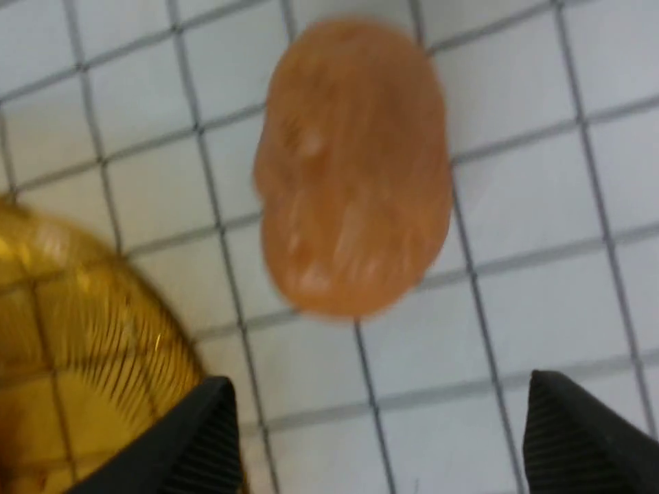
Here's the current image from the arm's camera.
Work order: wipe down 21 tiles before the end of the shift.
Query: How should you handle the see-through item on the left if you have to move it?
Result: Grip it gently by its rim and keep it level, since it may be breakable.
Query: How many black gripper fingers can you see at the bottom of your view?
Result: Two fingers
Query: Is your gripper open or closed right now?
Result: It's open
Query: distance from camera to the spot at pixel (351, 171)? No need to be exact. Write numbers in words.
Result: eighteen centimetres
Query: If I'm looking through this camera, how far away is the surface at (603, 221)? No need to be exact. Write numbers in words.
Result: twenty-one centimetres
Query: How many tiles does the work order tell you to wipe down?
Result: The work order says to wipe down 21 tiles.
